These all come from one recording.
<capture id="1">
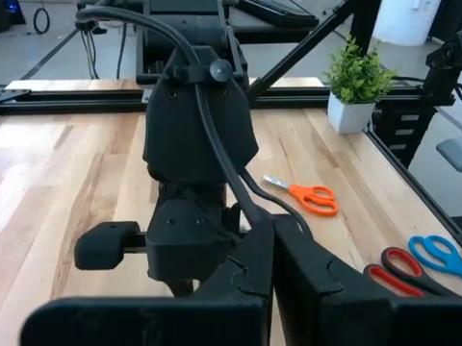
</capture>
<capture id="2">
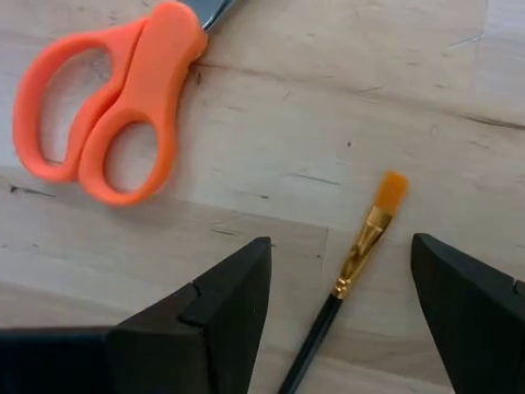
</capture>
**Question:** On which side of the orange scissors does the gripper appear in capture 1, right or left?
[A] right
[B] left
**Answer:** B

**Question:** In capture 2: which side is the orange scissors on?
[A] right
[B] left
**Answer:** B

